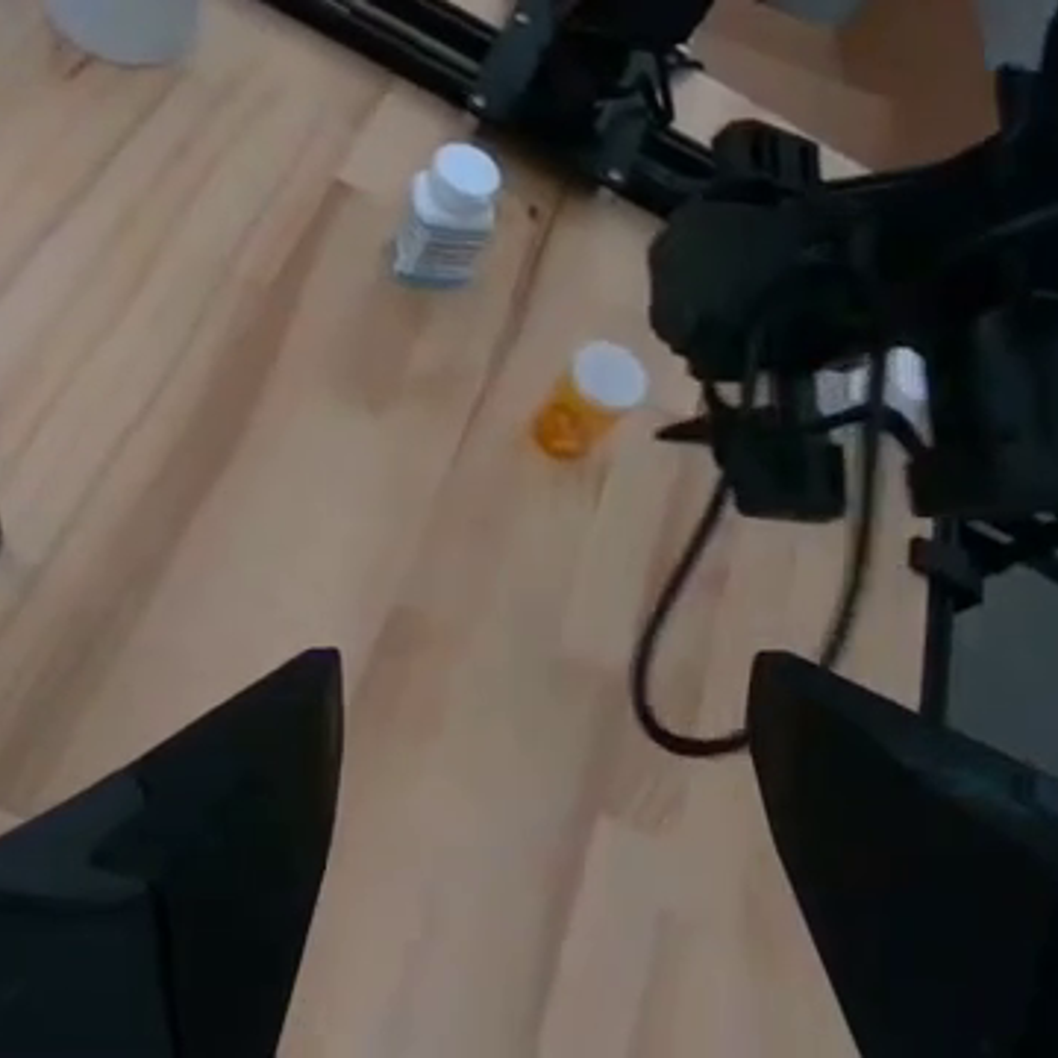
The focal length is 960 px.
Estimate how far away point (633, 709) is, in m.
0.531
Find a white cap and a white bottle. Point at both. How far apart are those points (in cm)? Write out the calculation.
White cap: pixel (606, 371), depth: about 53.2 cm
White bottle: pixel (445, 233), depth: about 55.4 cm
Gap across the image: about 12.4 cm
Depth gap = 55.4 - 53.2 = 2.2 cm
Straight-line distance = sqrt(gap across the image^2 + depth gap^2) = sqrt(12.4^2 + 2.2^2) = 12.6 cm
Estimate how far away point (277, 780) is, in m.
0.079
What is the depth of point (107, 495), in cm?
47.7
